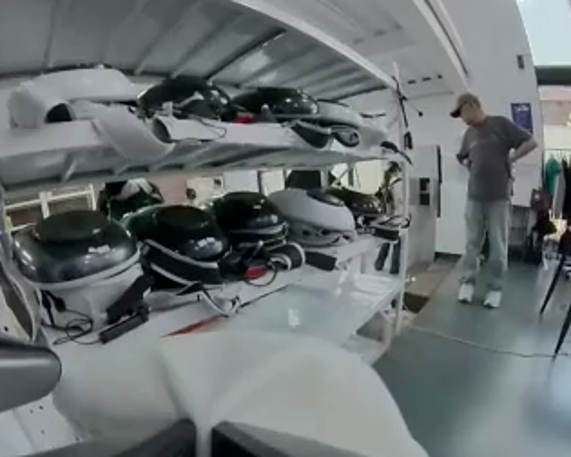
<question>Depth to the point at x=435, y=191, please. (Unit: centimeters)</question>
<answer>401.3</answer>
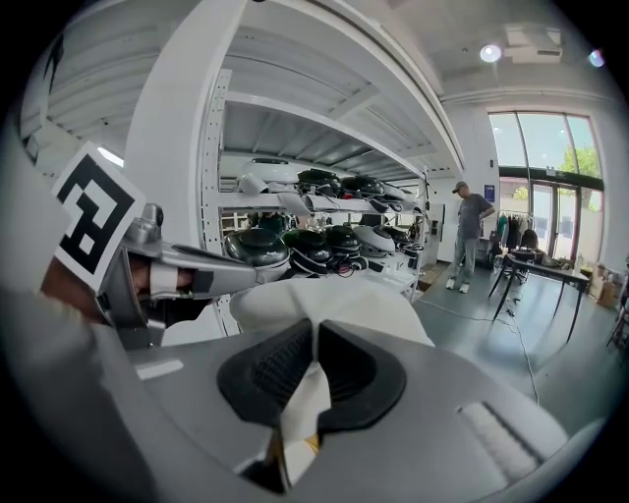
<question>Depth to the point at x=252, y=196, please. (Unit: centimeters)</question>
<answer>49.0</answer>
